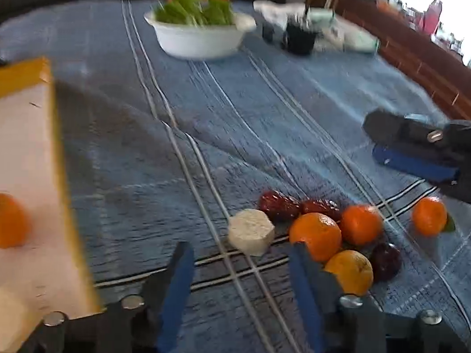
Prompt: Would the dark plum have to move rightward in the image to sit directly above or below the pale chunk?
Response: No.

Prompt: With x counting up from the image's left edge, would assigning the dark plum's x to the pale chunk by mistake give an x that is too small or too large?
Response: Too large.

